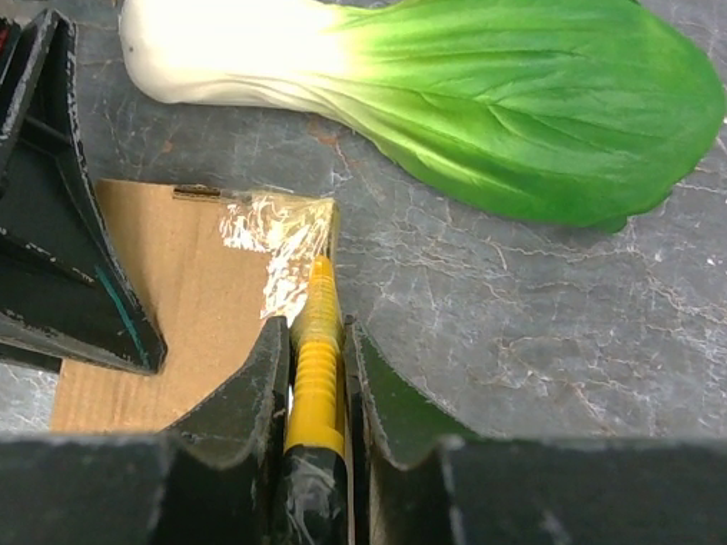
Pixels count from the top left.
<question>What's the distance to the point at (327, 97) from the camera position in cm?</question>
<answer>23.0 cm</answer>
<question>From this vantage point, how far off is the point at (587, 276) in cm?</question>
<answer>26.8 cm</answer>
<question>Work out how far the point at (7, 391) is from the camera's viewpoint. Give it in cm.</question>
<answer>23.4 cm</answer>
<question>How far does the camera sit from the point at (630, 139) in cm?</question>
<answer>21.1 cm</answer>
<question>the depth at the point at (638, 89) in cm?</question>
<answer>20.6 cm</answer>
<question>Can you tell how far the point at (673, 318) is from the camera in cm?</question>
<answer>26.8 cm</answer>
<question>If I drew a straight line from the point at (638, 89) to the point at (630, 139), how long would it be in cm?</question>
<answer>1.8 cm</answer>
